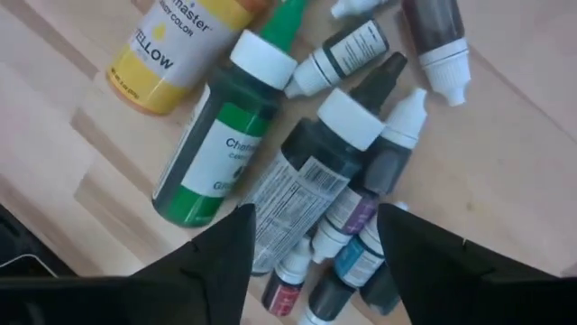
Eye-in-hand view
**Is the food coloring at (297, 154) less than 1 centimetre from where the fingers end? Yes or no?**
No.

